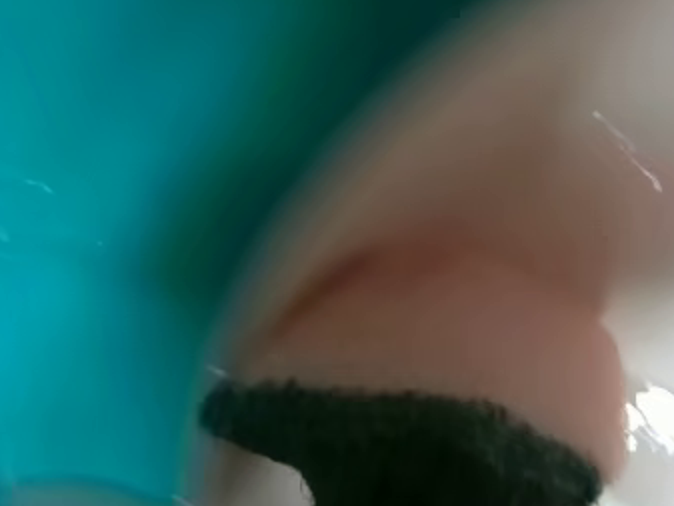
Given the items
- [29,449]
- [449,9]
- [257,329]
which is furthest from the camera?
[29,449]

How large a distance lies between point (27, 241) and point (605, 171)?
8.4cm

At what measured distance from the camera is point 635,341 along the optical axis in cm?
8.5

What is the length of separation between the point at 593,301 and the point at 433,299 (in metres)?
0.022

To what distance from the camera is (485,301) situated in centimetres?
8.4

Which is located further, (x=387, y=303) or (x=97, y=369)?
(x=97, y=369)

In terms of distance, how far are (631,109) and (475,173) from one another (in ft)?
0.068

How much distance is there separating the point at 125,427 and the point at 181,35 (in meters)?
0.066

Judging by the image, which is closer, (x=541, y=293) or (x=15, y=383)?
(x=541, y=293)

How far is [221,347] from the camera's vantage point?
0.337 ft

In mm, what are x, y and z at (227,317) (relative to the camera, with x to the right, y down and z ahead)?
(-16, 10, 100)

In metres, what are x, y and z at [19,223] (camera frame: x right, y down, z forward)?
(-0.047, -0.004, 0.101)

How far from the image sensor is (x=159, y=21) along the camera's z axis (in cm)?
8.4

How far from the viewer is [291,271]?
92 mm

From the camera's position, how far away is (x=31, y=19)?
3.47 inches

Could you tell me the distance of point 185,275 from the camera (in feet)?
0.323

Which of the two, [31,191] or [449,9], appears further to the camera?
[31,191]

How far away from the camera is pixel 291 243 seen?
90mm

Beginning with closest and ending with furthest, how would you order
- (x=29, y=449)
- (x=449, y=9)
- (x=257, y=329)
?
(x=449, y=9)
(x=257, y=329)
(x=29, y=449)

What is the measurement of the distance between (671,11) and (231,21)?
53 mm

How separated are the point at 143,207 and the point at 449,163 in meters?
0.044

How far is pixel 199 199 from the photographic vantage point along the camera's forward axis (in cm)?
9.3

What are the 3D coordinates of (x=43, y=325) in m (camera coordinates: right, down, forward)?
(-0.047, 0.012, 0.108)
